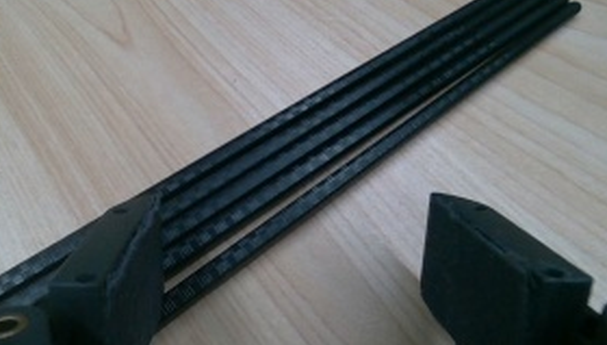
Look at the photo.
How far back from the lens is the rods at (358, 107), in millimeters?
137
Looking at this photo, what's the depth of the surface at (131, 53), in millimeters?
148
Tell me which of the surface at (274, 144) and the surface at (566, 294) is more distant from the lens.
surface at (274, 144)
